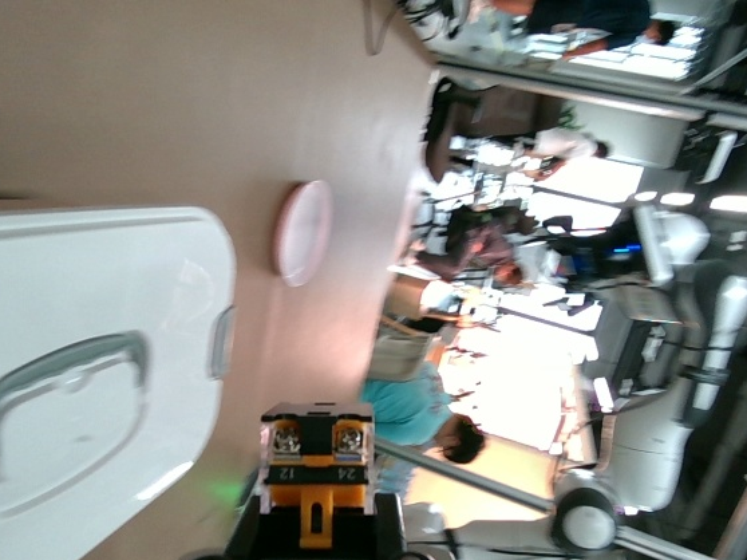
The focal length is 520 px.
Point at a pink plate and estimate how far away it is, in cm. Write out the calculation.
Position in the image: (303, 228)
Edges: (289, 284), (315, 181)
Size in pixels = sqrt((315 - 289)^2 + (284 - 181)^2) = 106 px
True size ≈ 17.6 cm
Distance from the camera = focal length * true size / size in pixels = 520 * 17.6 / 106 = 86.3 cm
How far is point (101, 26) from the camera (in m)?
0.42
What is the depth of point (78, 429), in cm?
31.4
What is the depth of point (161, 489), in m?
0.42
